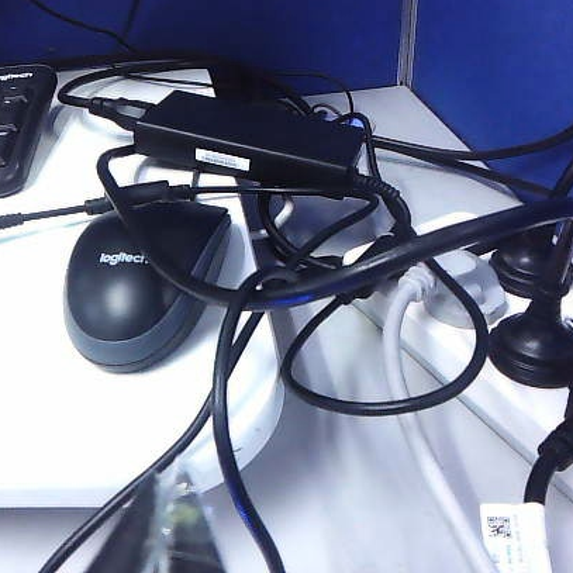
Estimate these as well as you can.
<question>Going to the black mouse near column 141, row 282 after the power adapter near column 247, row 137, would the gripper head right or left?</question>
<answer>Left.</answer>
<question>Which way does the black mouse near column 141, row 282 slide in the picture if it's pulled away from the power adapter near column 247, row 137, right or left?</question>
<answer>Left.</answer>
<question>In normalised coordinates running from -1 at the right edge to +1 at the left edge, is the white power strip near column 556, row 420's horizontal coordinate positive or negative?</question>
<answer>Negative.</answer>
